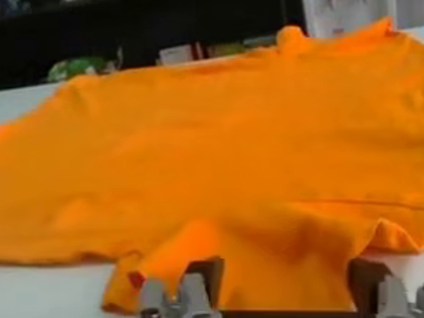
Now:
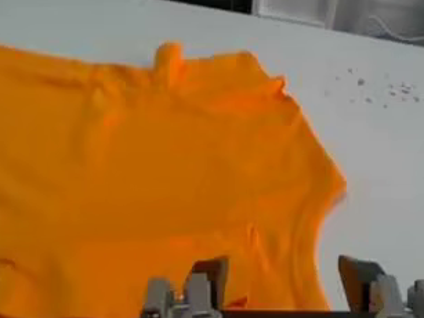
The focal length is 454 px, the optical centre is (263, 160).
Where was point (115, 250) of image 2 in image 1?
[273, 290]
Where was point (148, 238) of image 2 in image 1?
[311, 266]
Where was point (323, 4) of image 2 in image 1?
hidden
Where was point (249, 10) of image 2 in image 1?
hidden
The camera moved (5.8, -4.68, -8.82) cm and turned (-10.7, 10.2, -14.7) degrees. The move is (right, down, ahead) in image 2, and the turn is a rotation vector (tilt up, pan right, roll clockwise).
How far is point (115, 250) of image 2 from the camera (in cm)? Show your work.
Match in image 1: (273, 290)
Lens distortion: small
Without the rotation = (273, 290) rotated by (10.7, -10.2, 14.7) degrees = (171, 192)
Disparity in y = 192 − 250 = -58 px
Pixels from centre = 192 − 160 = 32 px
Depth = (focal length × move down − pixels from centre × move ahead) / disparity = (454 × (-4.68) − 32 × (-8.82)) / (-58) = (-2124.72 − (-282.24)) / (-58) = -1842.48 / (-58) = 31.8 cm
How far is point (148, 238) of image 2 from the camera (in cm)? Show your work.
Match in image 1: (311, 266)
Lens distortion: small
Without the rotation = (311, 266) rotated by (10.7, -10.2, 14.7) degrees = (213, 178)
Disparity in x = 213 − 148 = 65 px
Pixels from centre = 213 − 263 = -50 px
Depth = (focal length × move right − pixels from centre × move ahead) / disparity = (454 × 5.8 − (-50) × (-8.82)) / 65 = (2633.2 − 441) / 65 = 2192.2 / 65 = 33.7 cm
